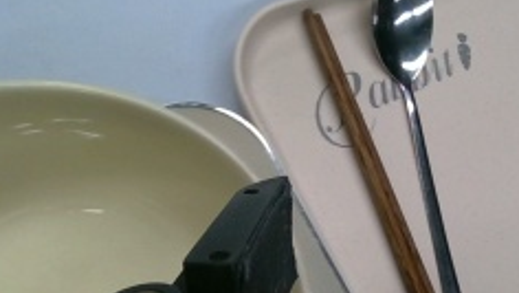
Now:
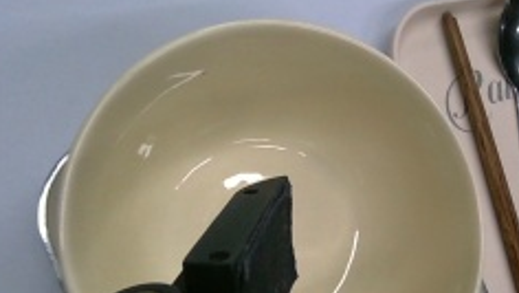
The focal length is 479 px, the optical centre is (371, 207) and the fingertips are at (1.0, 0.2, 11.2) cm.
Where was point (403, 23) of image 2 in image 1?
[246, 31]
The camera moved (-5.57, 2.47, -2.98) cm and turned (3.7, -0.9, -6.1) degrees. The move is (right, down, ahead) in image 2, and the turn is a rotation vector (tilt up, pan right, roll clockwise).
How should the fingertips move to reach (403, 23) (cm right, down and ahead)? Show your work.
Match in image 1: (246, 31)
Lens distortion: small
Corrected for the turn = (246, 31) rotated by (-3.7, 0.9, 6.1) degrees = (274, 54)
Parallax in x = 274 - 403 = -129 px
Pixels from centre = 274 - 371 = -97 px
Depth = (focal length * move right - pixels from centre * move ahead) / parallax = (479 * (-5.57) - (-97) * (-2.98)) / (-129) = (-2668.03 - 289.06) / (-129) = -2957.09 / (-129) = 22.9 cm
Right of the camera = (x - centre x) * depth / focal length = (403 - 371) * 22.9 / 479 = 1.5 cm
Down from the camera = (y - centre y) * depth / focal length = (23 - 207) * 22.9 / 479 = -8.8 cm
Offset = (right, down, depth) - fingertips = (1.5, -8.8, 22.9) - (1.0, 0.2, 11.2) = (0.5, -9.0, 11.7) cm
Is that point where the fingertips would close? no
